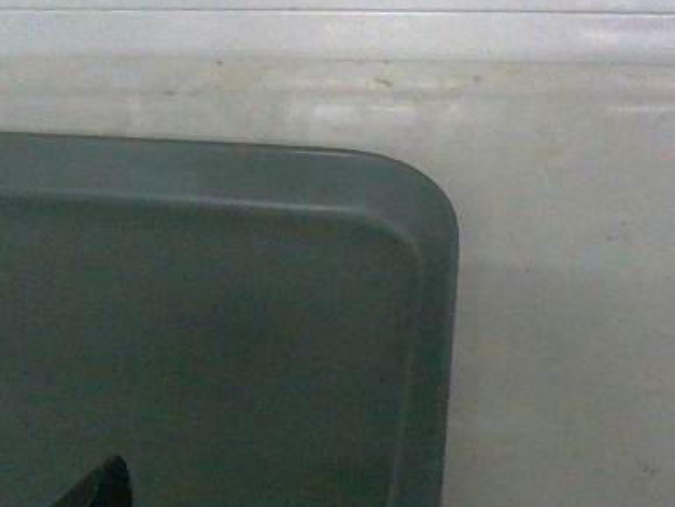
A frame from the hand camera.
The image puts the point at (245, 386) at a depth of 7.4 inches.
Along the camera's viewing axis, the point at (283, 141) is 10.0 inches out.
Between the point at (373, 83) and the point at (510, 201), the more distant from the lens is the point at (373, 83).
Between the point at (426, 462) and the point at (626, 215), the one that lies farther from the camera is the point at (626, 215).
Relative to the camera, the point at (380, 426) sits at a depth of 6.5 inches.
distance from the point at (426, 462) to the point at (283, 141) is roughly 5.6 inches
